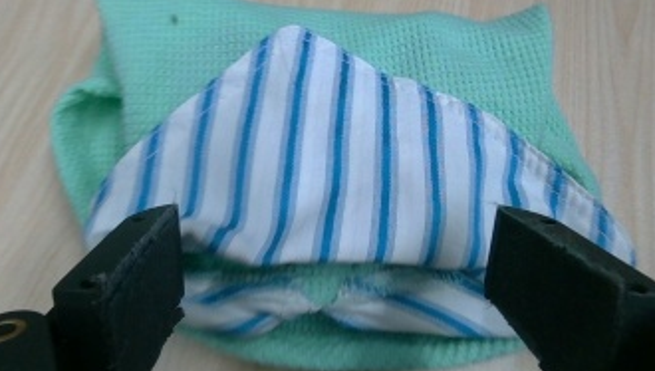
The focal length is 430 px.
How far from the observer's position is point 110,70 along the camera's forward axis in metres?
0.149

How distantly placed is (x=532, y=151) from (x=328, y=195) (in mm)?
67

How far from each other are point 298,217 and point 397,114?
0.045m

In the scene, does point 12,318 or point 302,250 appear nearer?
point 12,318

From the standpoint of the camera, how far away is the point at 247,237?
11.4 centimetres

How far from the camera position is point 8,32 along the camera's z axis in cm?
16.8

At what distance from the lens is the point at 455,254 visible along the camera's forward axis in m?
0.121

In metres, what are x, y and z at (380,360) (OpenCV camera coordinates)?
(0.015, 0.052, 0.127)

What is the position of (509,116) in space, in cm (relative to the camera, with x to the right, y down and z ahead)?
(6.1, -2.3, 15.1)

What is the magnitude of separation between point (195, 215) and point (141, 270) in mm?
42

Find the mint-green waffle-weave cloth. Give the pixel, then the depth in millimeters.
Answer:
[433,56], 155 millimeters

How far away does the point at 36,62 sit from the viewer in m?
0.164

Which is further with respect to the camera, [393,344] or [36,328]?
[393,344]

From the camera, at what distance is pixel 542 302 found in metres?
0.081

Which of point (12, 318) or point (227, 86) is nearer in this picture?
point (12, 318)

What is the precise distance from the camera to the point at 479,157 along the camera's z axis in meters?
0.131

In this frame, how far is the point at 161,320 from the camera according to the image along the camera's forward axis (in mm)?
80
